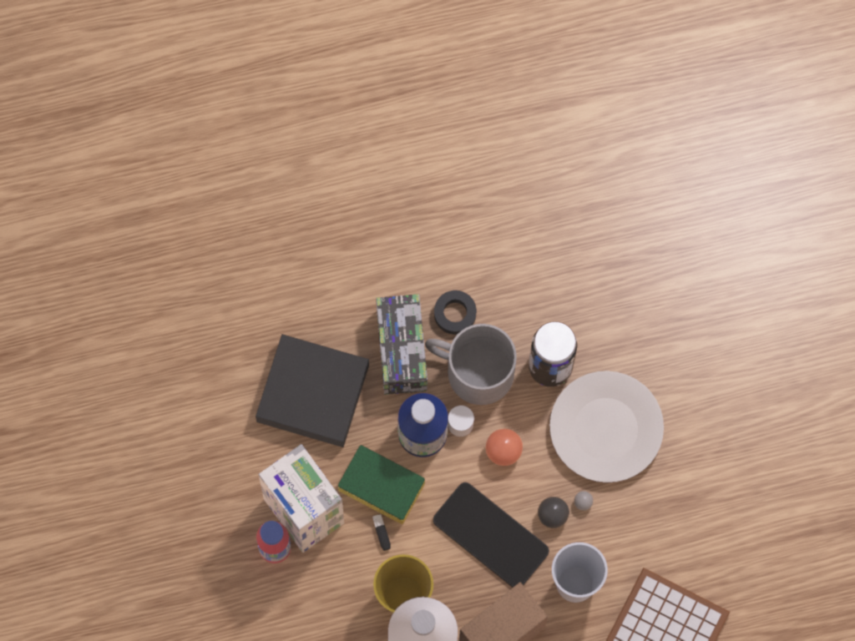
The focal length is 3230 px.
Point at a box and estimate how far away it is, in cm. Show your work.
Position in the image: (312, 391)
Opposite edges: (268, 377), (356, 403)
Size in pixels = √((356 − 268)² + (403 − 377)²) = 92 px
Actual size ≈ 12.4 cm
Depth = focal length × actual size ÷ size in pixels = 3230 × 12.4 ÷ 92 = 435.3 cm
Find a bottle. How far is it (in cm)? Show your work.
Position in the image: (273, 542)
Opposite edges: (258, 545), (289, 538)
Size in pixels = √((289 − 258)² + (545 − 538)²) = 32 px
Actual size ≈ 4.3 cm
Depth = focal length × actual size ÷ size in pixels = 3230 × 4.3 ÷ 32 = 434.0 cm
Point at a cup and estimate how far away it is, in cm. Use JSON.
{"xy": [579, 571], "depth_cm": 433.5}
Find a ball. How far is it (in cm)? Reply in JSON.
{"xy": [584, 501], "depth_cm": 433.7}
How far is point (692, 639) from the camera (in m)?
4.303
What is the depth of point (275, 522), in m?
4.239
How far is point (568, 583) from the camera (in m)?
4.331
